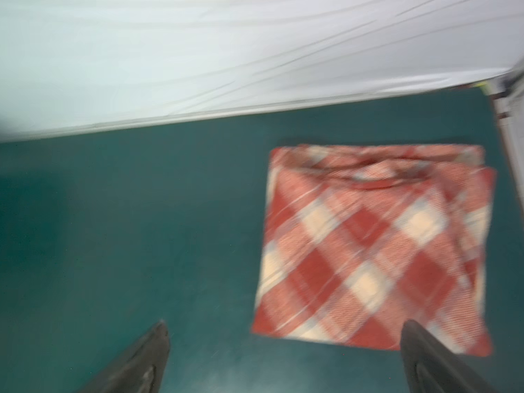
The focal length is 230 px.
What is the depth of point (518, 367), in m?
0.262
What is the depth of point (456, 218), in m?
0.268
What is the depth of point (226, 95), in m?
0.365
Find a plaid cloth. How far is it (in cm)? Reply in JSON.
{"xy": [377, 222], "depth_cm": 27.6}
